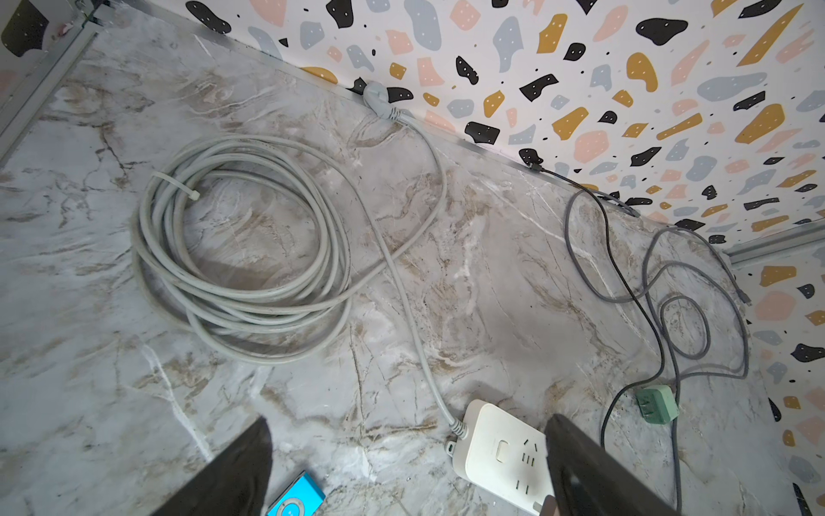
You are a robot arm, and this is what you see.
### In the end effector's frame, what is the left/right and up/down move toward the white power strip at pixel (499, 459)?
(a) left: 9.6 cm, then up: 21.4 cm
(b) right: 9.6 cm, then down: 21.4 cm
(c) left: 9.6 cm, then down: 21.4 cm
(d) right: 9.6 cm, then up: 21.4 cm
b

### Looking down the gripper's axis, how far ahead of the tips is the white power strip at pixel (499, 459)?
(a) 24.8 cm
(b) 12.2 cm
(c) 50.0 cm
b

